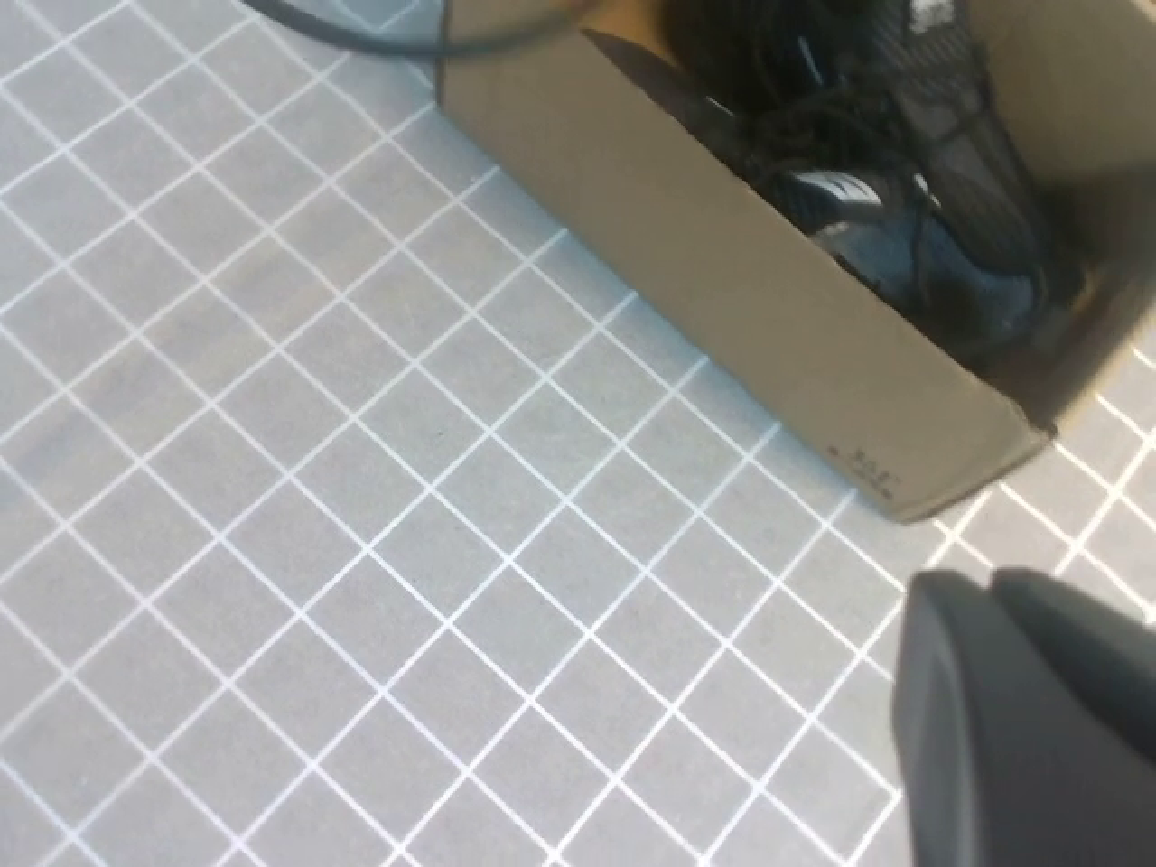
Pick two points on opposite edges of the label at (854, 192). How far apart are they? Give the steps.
Physical size ~ 3.5 cm
Endpoints: (813, 172), (880, 205)
Apparent size = sqrt((880 - 813)**2 + (205 - 172)**2) = 75 px
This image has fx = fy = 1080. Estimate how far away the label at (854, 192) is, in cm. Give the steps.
Distance = focal length * physical size / apparent size = 1080 * 3.5 / 75 = 50.4 cm
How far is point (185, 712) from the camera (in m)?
0.44
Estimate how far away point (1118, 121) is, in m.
0.52
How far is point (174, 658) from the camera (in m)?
0.45
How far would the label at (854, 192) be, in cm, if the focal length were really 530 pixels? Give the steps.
Distance = focal length * physical size / apparent size = 530 * 3.5 / 75 = 24.7 cm
